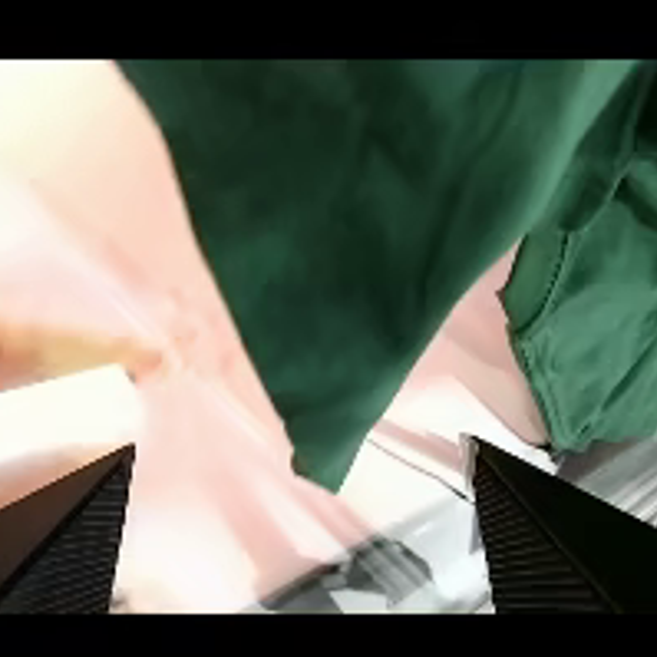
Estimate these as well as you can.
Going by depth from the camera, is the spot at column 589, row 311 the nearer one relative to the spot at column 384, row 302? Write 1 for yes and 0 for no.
0

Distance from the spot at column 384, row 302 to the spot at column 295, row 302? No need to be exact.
Approx. 3 centimetres.

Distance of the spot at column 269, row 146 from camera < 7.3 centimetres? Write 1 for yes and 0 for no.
0

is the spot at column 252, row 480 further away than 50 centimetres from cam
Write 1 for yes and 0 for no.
0

